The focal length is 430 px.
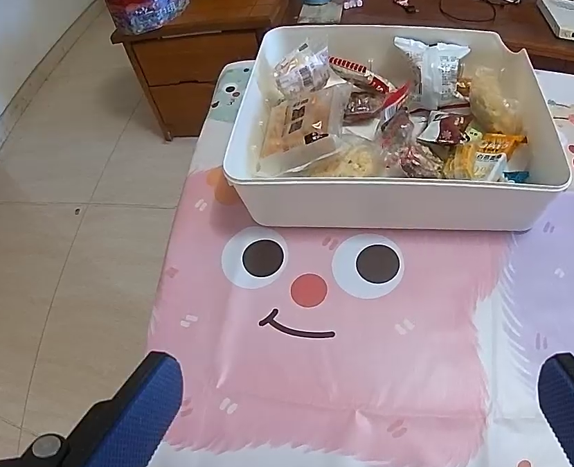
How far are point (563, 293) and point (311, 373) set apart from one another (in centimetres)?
25.3

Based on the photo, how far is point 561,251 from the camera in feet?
1.201

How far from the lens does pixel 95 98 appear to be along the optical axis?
1.749 m

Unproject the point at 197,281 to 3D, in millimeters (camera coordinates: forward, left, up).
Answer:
(417, 90, -47)

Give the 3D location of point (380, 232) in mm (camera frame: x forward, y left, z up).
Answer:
(412, -92, 1)

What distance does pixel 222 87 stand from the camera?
1.876ft

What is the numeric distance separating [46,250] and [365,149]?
131.3cm

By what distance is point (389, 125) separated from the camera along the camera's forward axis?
42.2cm

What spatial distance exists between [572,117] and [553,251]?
8.87 inches

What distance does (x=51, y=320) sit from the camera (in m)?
1.190

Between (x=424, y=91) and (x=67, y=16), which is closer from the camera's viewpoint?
(x=424, y=91)

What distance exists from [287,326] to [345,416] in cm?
9.6

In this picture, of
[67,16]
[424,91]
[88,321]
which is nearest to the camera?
[424,91]

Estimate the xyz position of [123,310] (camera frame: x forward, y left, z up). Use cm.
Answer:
(116.9, 48.3, -21.9)

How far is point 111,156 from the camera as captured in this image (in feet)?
4.969

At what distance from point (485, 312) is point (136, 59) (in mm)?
1212

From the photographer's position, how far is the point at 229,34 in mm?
1067

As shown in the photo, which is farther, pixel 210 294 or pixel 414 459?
pixel 210 294

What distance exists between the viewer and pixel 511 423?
0.970 ft

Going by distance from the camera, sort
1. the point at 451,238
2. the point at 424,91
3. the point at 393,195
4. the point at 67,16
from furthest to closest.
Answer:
the point at 67,16 > the point at 424,91 > the point at 451,238 > the point at 393,195

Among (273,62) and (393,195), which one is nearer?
(393,195)

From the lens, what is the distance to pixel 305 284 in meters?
0.397

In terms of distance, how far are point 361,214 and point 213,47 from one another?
0.927m
